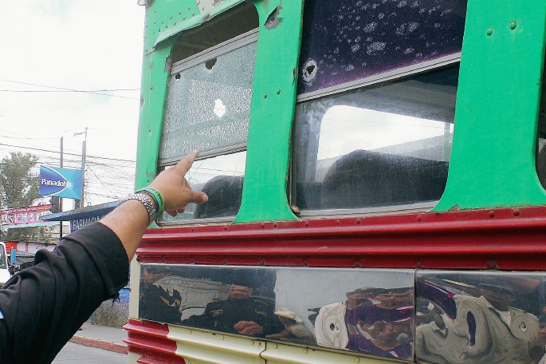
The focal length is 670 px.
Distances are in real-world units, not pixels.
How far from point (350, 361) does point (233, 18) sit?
1.53 m

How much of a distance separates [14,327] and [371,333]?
3.17ft

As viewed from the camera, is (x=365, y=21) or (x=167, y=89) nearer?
(x=365, y=21)

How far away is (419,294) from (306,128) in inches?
32.2

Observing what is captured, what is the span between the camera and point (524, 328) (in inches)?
61.7

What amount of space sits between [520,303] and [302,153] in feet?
3.36

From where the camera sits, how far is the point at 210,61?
9.74 feet

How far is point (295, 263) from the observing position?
2.24 meters

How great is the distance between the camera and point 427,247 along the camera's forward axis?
1818 millimetres

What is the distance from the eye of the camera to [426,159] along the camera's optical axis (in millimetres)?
2014

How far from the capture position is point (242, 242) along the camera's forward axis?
248 cm

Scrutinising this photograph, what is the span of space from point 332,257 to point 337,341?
9.9 inches

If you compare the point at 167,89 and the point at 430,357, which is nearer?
the point at 430,357

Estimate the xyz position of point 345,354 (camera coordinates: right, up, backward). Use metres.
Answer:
(0.22, -0.51, -2.03)

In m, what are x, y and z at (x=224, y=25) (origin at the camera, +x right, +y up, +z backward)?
(-0.21, 0.68, -2.94)

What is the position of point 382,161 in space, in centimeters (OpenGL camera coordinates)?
(34, 6, -214)

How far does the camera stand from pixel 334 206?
2.28 m

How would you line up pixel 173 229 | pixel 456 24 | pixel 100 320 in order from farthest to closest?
pixel 100 320 → pixel 173 229 → pixel 456 24

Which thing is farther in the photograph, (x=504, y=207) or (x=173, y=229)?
(x=173, y=229)

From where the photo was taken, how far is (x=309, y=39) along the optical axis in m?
2.43

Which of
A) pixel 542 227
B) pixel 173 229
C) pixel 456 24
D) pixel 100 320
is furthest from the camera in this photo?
pixel 100 320

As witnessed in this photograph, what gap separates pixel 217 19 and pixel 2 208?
1627 inches

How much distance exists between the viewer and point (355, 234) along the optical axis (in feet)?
6.63
